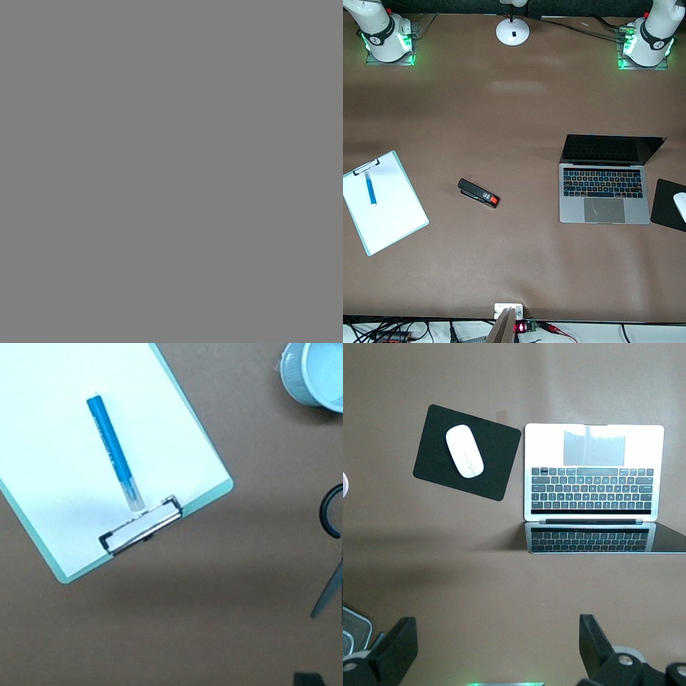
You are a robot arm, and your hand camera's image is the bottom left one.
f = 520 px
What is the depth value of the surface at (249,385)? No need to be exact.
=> 55 centimeters from the camera.
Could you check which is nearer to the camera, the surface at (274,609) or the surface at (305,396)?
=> Going with the surface at (305,396).
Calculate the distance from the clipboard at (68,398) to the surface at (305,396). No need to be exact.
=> Straight line: 24 centimeters.
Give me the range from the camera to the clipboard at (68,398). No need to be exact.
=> Somewhere near 55 centimeters.
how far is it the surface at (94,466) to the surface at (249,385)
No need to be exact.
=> It's about 19 centimeters.
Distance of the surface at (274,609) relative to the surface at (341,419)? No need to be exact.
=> About 22 centimeters apart.
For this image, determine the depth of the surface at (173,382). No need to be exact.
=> Somewhere near 55 centimeters.
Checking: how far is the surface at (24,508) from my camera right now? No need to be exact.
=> 57 centimeters or so.
